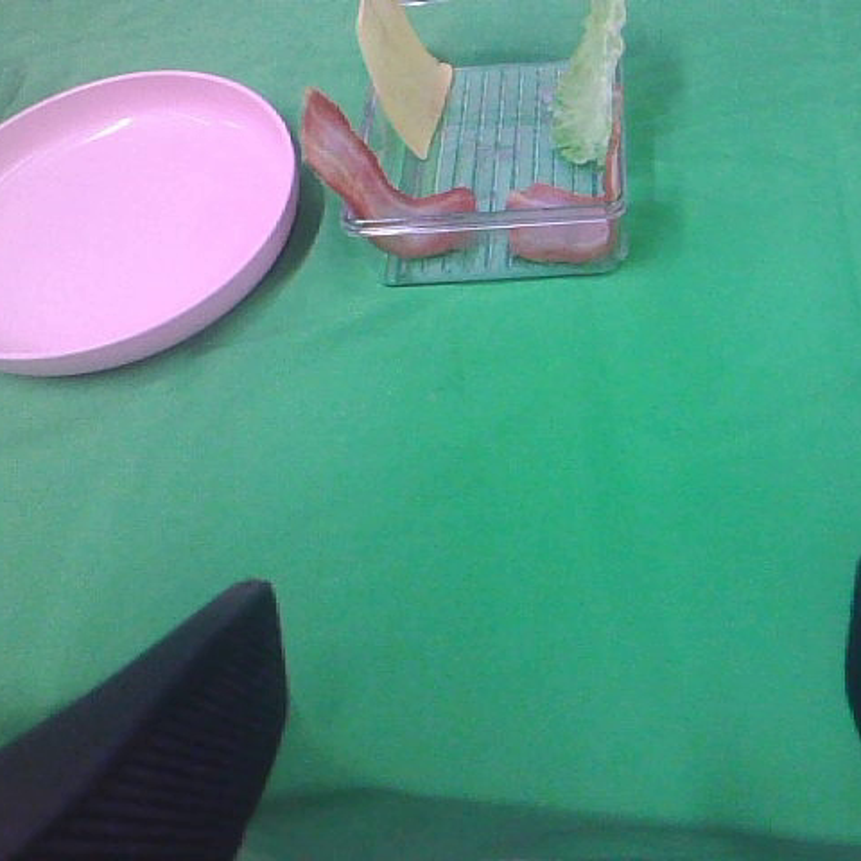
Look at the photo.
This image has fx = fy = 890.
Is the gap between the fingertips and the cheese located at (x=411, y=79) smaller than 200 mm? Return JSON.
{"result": false}
